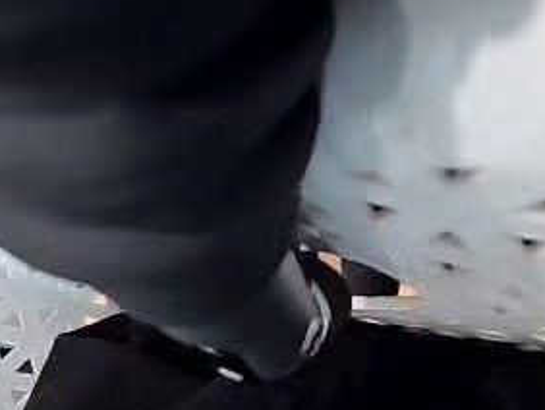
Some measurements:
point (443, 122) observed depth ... 7 cm
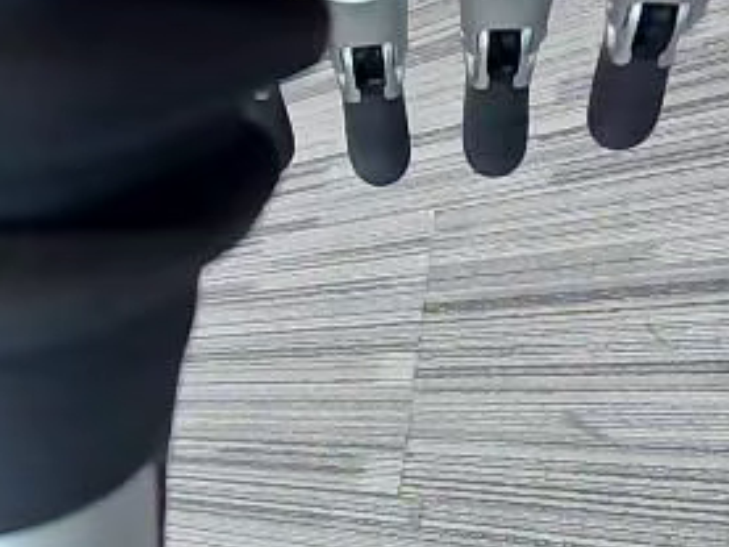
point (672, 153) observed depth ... 65 cm
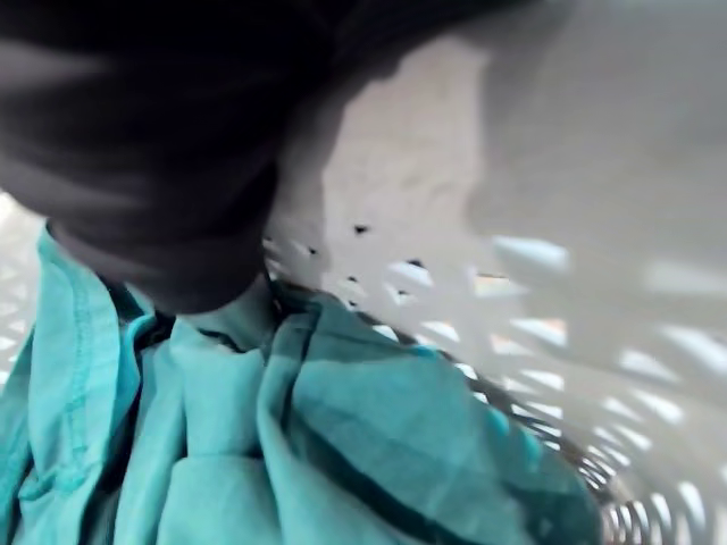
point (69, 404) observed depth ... 13 cm
